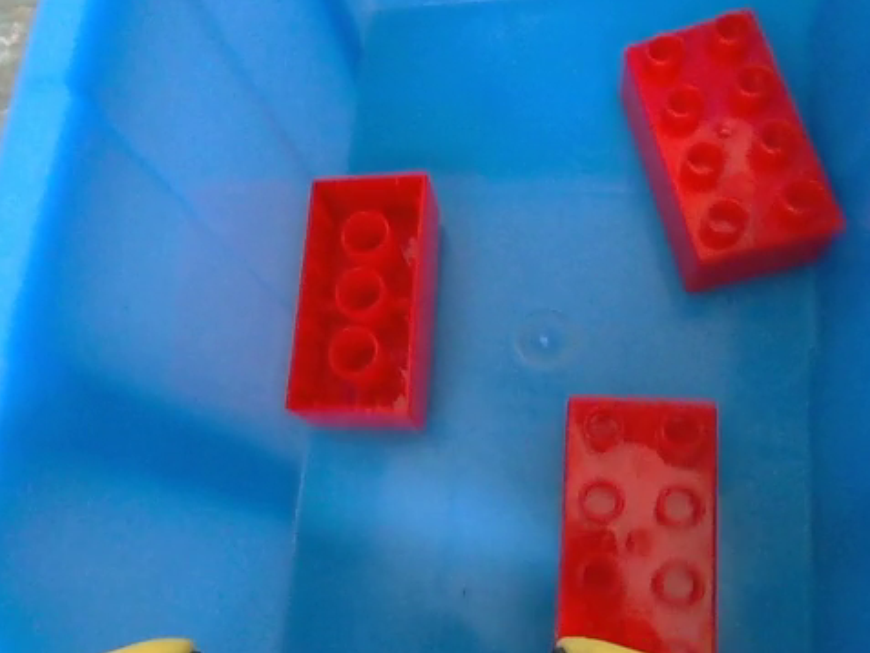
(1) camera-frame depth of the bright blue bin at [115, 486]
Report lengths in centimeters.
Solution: 12.3 cm.
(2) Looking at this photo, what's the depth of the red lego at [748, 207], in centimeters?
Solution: 16.8 cm.
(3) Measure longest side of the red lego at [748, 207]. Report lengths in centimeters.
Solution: 6.7 cm.
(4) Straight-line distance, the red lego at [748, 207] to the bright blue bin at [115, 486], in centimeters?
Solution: 15.3 cm.
